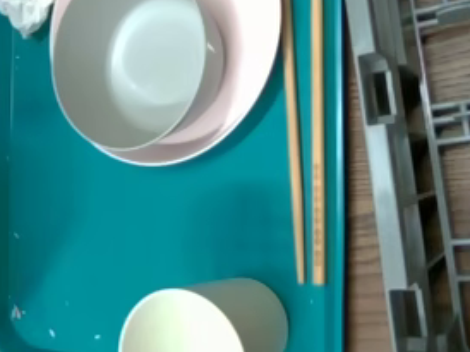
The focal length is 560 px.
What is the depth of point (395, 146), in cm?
23.2
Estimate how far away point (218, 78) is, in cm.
34.7
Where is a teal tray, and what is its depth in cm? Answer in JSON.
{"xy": [107, 230], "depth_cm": 41.2}
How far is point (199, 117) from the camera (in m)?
0.362
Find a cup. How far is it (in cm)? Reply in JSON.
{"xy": [206, 332], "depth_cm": 28.8}
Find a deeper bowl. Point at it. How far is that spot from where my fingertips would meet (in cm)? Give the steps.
Where the fingertips would meet: at (229, 337), depth ≈ 9.5 cm
Deeper bowl: at (138, 50), depth ≈ 39.5 cm
Forward = object depth - fingertip depth = 39.5 - 9.5 = 30.0 cm
Right of the fingertips ≈ -6.5 cm
Down from the fingertips ≈ -9.3 cm
Total distance = sqrt(forward^2 + right^2 + down^2) = sqrt(30.0^2 + (-6.5)^2 + (-9.3)^2) = 32.1 cm
